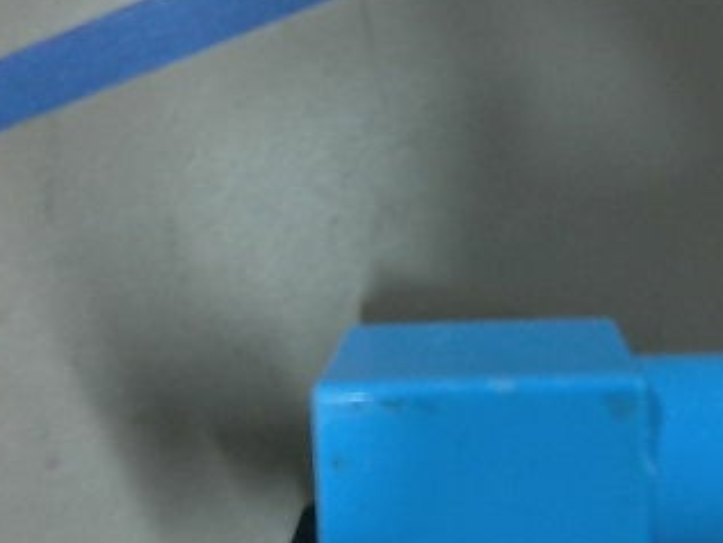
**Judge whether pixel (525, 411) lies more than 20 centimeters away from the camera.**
Nope.

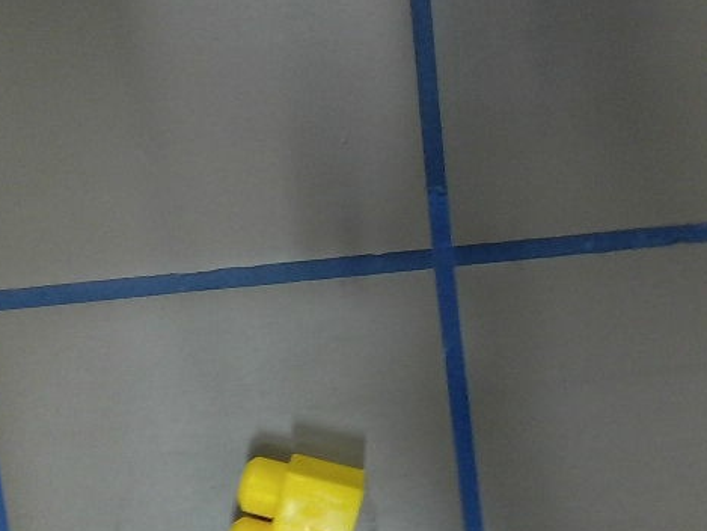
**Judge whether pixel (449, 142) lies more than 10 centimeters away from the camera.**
Yep.

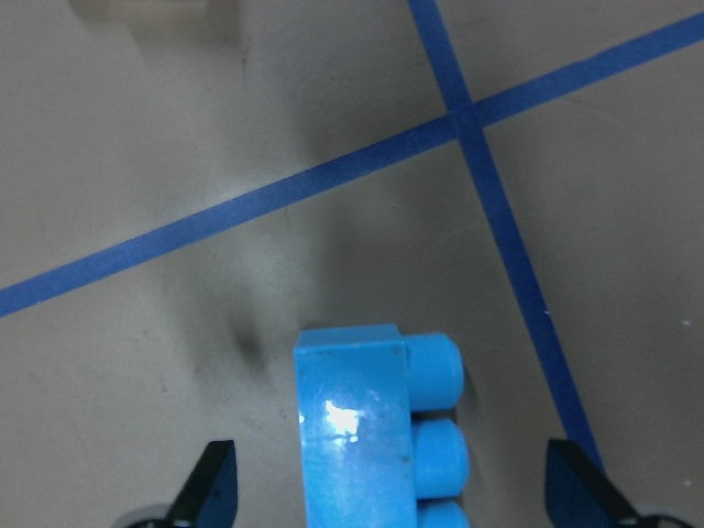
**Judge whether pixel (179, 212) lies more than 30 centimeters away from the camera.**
Nope.

